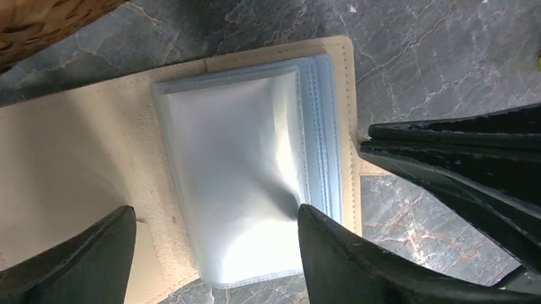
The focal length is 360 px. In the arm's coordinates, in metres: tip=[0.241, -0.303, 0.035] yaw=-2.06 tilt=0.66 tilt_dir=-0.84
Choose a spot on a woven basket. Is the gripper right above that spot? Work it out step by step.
Woven basket: pixel (36, 2)
Going straight down, the gripper lands at: (213, 209)
Gap right in the picture ≈ -0.048 m
Gap up in the picture ≈ 0.071 m
Picture right, in the arm's axes = (cos(yaw), sin(yaw)) = (cos(-2.06), sin(-2.06)) = (-0.470, -0.883)
Picture up, in the arm's axes = (-sin(yaw), cos(yaw)) = (0.883, -0.470)
Move = gap right × picture right + gap up × picture up = -0.048 × (-0.470, -0.883) + 0.071 × (0.883, -0.470) = (0.085, 0.009) m
Goal = tip + move = (0.241, -0.303) + (0.085, 0.009) = (0.326, -0.294) m
Length of the move = √(0.085² + 0.009²) = 0.085 m
Lined up (within 0.02 m)? 0.085 ≥ 0.02, so no
